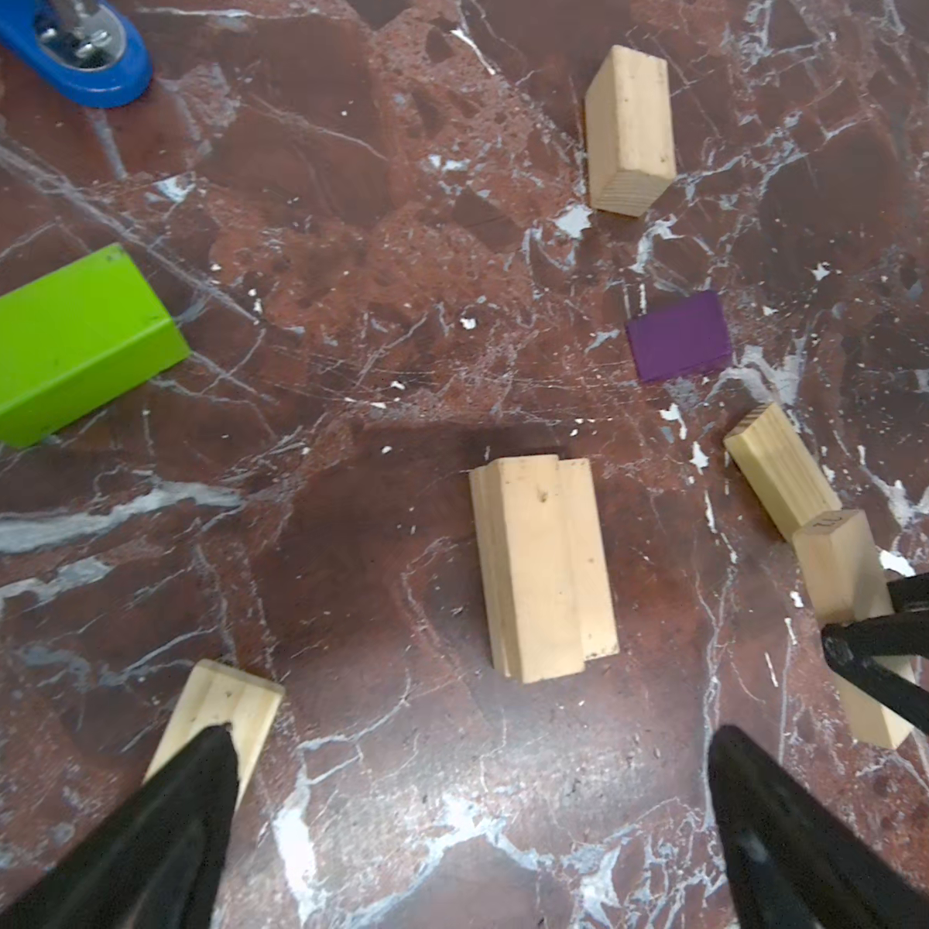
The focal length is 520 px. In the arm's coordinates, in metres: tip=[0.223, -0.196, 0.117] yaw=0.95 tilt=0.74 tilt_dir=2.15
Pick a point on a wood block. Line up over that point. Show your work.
Wood block: pixel (628, 101)
Going straight down, the gripper lands at: (381, 671)
Error right in the picture ≈ 0.099 m
Error up in the picture ≈ 0.232 m
Picture right, in the arm's axes = (cos(yaw), sin(yaw)) = (cos(0.95), sin(0.95)) = (0.582, 0.813)
Picture up, in the arm's axes = (-sin(yaw), cos(yaw)) = (-0.813, 0.582)
Move = error right × picture right + error up × picture up = 0.099 × (0.582, 0.813) + 0.232 × (-0.813, 0.582) = (-0.131, 0.216) m
Target = tip + move = (0.223, -0.196) + (-0.131, 0.216) = (0.092, 0.020) m
Length of the move = √((-0.131)² + 0.216²) = 0.253 m
Lined up before the move (within 0.02 m)? 0.253 ≥ 0.02, so no
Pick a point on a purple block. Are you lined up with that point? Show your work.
Purple block: pixel (679, 340)
Going straight down, the gripper lands at: (381, 671)
Error right in the picture ≈ 0.130 m
Error up in the picture ≈ 0.133 m
Picture right, in the arm's axes = (cos(yaw), sin(yaw)) = (cos(0.95), sin(0.95)) = (0.582, 0.813)
Picture up, in the arm's axes = (-sin(yaw), cos(yaw)) = (-0.813, 0.582)
Move = error right × picture right + error up × picture up = 0.130 × (0.582, 0.813) + 0.133 × (-0.813, 0.582) = (-0.032, 0.183) m
Target = tip + move = (0.223, -0.196) + (-0.032, 0.183) = (0.191, -0.013) m
Length of the move = √((-0.032)² + 0.183²) = 0.186 m
Lined up (within 0.02 m)? 0.186 ≥ 0.02, so no
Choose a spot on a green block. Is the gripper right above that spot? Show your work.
Green block: pixel (44, 353)
Going straight down, the gripper lands at: (381, 671)
Error right in the picture ≈ -0.108 m
Error up in the picture ≈ 0.092 m
Picture right, in the arm's axes = (cos(yaw), sin(yaw)) = (cos(0.95), sin(0.95)) = (0.582, 0.813)
Picture up, in the arm's axes = (-sin(yaw), cos(yaw)) = (-0.813, 0.582)
Move = error right × picture right + error up × picture up = -0.108 × (0.582, 0.813) + 0.092 × (-0.813, 0.582) = (-0.138, -0.034) m
Target = tip + move = (0.223, -0.196) + (-0.138, -0.034) = (0.085, -0.230) m
Length of the move = √((-0.138)² + (-0.034)²) = 0.142 m
Lined up (within 0.02 m)? 0.142 ≥ 0.02, so no
